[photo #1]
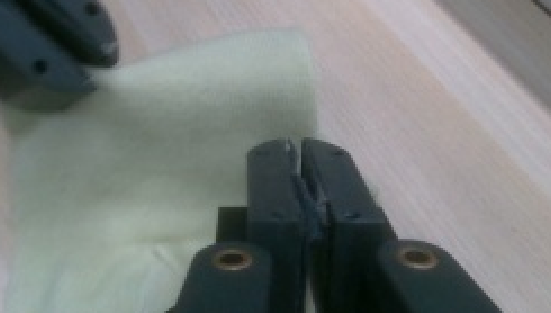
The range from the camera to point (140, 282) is 0.110 m.
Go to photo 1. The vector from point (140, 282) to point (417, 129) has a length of 0.098 m.
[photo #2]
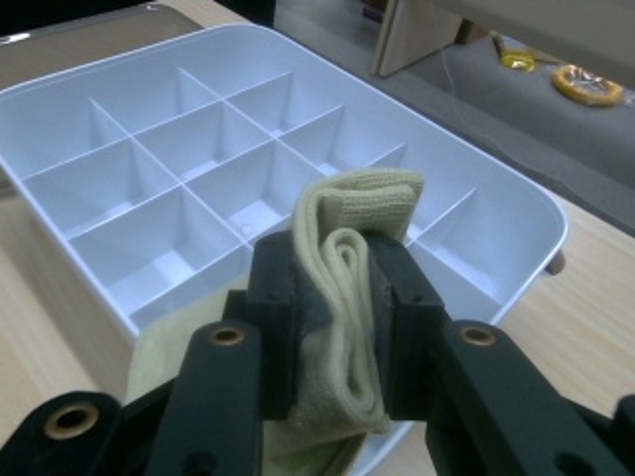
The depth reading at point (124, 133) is 0.289 m.
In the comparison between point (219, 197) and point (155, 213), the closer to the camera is point (155, 213).
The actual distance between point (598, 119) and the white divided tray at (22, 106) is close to 2.238 m.
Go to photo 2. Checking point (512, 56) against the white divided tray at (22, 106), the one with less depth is the white divided tray at (22, 106).
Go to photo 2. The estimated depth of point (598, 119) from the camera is 1.958 m.
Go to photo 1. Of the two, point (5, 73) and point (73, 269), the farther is point (73, 269).
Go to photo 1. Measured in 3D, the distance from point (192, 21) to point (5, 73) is 0.096 m.
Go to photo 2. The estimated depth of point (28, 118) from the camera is 0.281 m.
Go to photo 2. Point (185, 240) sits 0.296 m from the camera.
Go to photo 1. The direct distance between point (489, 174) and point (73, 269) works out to 0.122 m.
